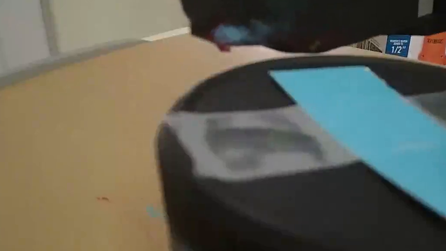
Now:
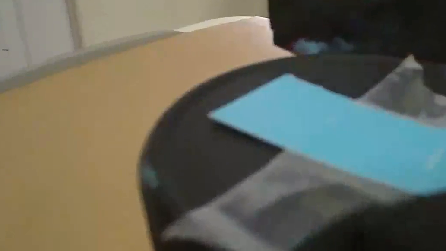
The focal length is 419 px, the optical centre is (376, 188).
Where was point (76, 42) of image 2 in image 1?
[52, 52]
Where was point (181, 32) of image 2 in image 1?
[147, 41]
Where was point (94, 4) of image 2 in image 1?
[71, 16]
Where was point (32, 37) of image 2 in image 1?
[9, 50]
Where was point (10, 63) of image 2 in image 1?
out of view
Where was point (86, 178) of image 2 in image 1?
[33, 185]
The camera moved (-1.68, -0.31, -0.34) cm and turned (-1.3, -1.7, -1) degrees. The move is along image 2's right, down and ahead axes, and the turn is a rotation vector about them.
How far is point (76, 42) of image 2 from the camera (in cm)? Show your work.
In image 1: (52, 52)
Lens distortion: too large to triangulate
Depth by eye ≈ 89.1 cm
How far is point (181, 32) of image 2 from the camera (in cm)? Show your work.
In image 1: (147, 41)
Lens distortion: too large to triangulate
Depth by eye ≈ 37.0 cm
